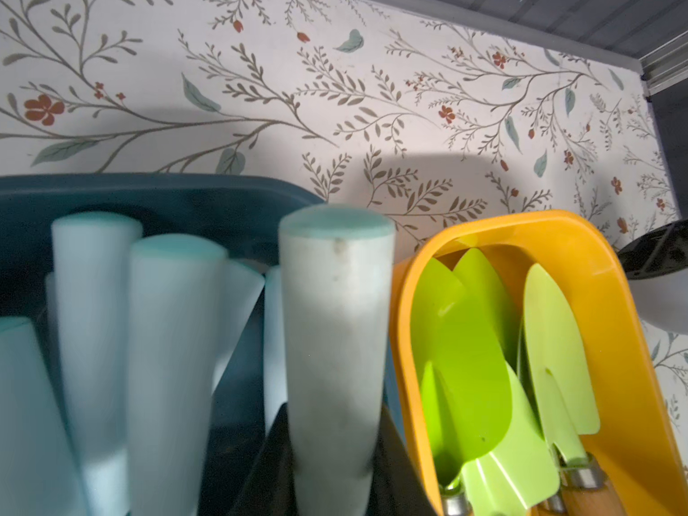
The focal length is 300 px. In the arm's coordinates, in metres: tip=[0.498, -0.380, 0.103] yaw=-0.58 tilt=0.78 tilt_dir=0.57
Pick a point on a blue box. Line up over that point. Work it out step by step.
Blue box: pixel (39, 196)
Where the gripper would land: (330, 416)
Error right in the image ≈ -0.089 m
Error up in the image ≈ 0.063 m
Image right, in the arm's axes = (cos(yaw), sin(yaw)) = (cos(-0.58), sin(-0.58)) = (0.836, -0.548)
Image up, in the arm's axes = (-sin(yaw), cos(yaw)) = (0.548, 0.836)
Move = error right × image right + error up × image up = -0.089 × (0.836, -0.548) + 0.063 × (0.548, 0.836) = (-0.040, 0.101) m
Goal = tip + move = (0.498, -0.380) + (-0.040, 0.101) = (0.458, -0.279) m
Length of the move = √((-0.040)² + 0.101²) = 0.109 m
Lined up already (within 0.02 m)? 0.109 ≥ 0.02, so no
